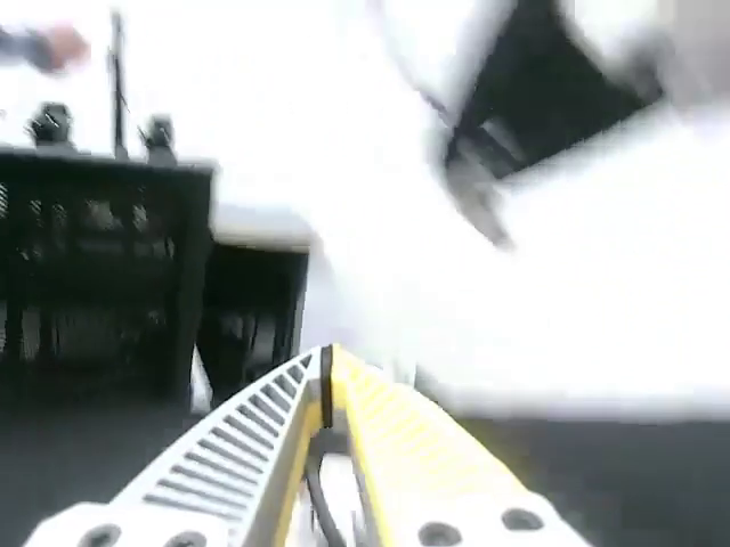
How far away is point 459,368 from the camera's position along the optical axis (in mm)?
1454

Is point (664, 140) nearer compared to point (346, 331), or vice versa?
point (664, 140)

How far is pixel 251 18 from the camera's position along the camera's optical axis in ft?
4.706

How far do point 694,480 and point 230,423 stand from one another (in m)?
0.438

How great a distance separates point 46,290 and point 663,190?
34.33 inches

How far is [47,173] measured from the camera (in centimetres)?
49.1

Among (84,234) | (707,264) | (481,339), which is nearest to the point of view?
(84,234)

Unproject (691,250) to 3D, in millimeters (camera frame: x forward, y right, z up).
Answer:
(778, 509, 28)

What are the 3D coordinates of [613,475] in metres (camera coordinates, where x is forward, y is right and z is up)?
(0.389, 0.195, -0.155)

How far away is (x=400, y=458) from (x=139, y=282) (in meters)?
0.517

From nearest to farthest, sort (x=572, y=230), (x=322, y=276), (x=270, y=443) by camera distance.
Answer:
(x=270, y=443)
(x=572, y=230)
(x=322, y=276)

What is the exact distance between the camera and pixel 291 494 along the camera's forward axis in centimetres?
10.1

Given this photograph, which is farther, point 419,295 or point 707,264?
point 419,295

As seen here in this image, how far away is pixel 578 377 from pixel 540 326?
0.150 m

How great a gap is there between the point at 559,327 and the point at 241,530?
3.553ft

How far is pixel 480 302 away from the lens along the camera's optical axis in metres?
1.350

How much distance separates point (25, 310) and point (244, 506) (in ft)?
1.789

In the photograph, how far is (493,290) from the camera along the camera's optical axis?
1.293 meters

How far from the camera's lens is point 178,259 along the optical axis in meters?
0.552

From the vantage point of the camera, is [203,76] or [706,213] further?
[203,76]

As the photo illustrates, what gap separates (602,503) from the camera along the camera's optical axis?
13.98 inches

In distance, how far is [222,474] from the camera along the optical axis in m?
0.086

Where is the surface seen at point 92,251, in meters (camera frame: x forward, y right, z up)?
(0.528, -0.264, 0.018)
